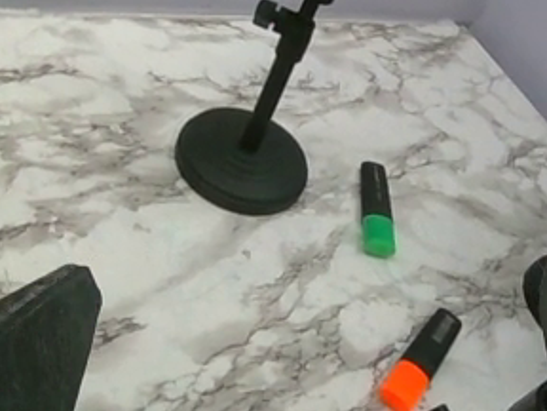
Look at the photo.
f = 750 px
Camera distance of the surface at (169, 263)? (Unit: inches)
about 21.4 in

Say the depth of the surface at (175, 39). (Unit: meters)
about 0.726 m

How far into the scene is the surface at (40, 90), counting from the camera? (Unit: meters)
about 0.620 m

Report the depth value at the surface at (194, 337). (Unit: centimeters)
about 50.8 cm

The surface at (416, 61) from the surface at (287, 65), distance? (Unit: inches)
about 13.4 in

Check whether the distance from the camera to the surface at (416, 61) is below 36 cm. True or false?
false

